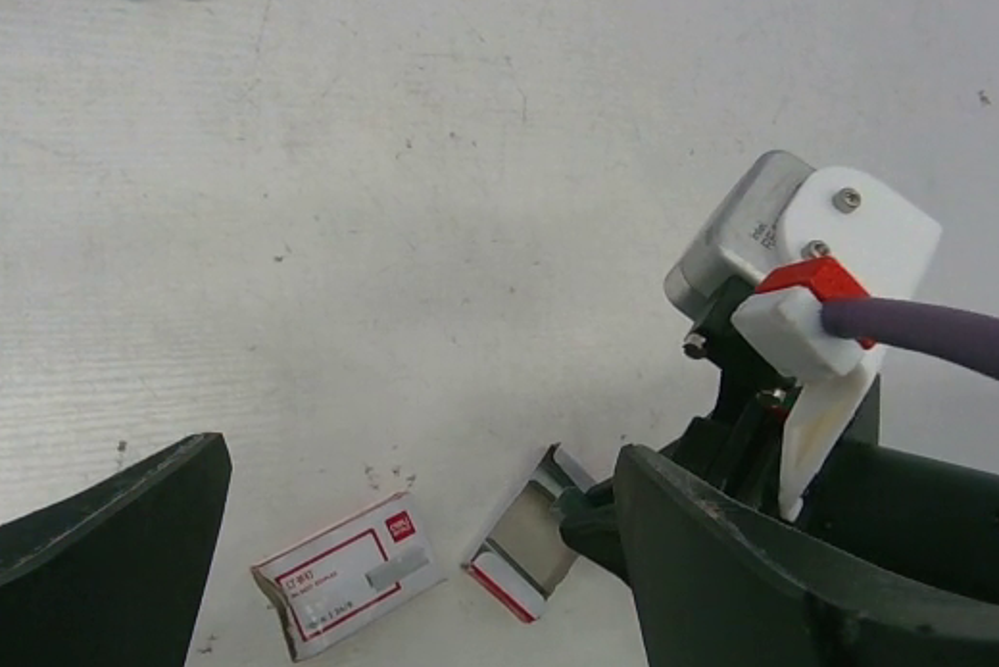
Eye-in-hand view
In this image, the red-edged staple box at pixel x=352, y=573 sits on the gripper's left.
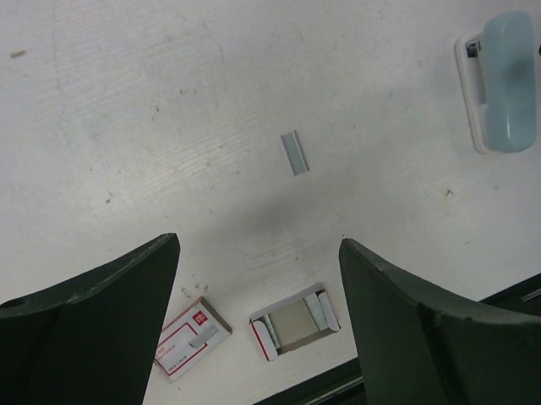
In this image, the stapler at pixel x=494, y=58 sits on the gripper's right.
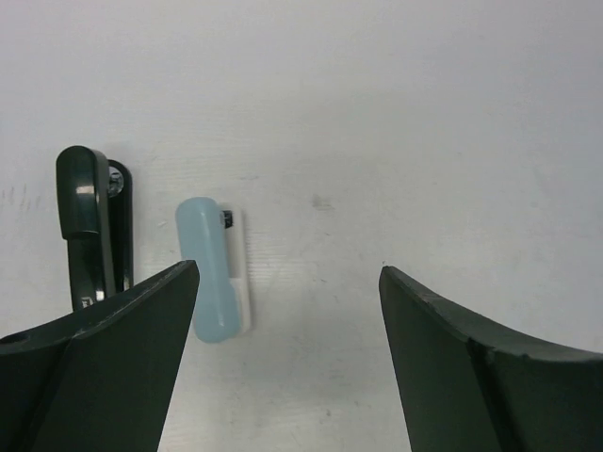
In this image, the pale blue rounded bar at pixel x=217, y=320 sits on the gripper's left.
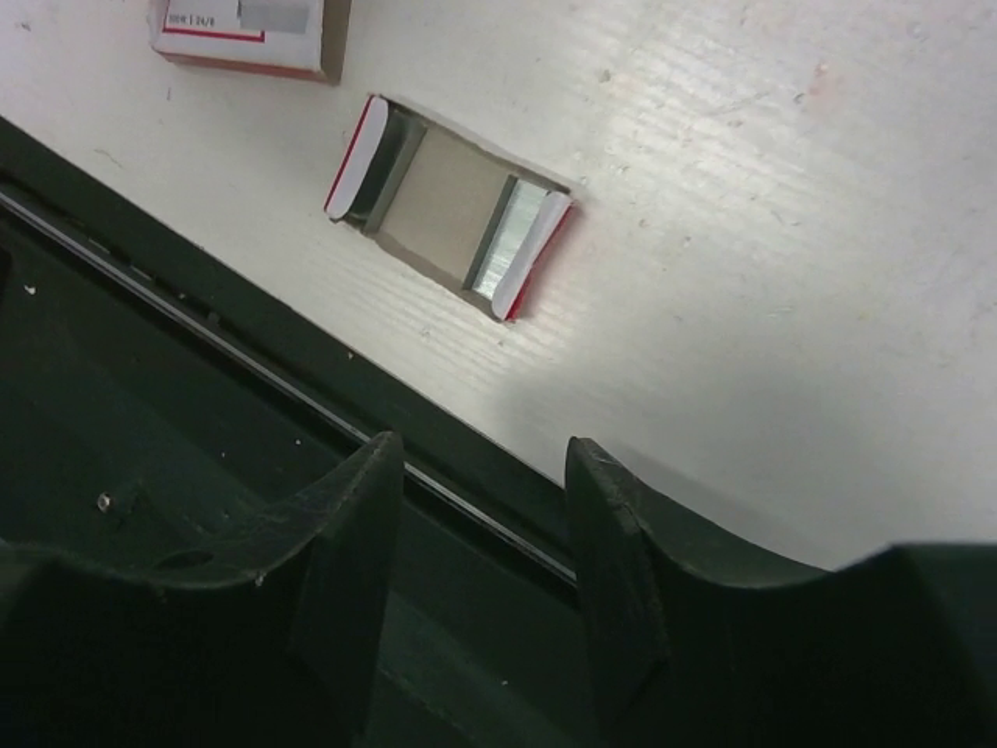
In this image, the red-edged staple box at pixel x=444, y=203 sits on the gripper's left.
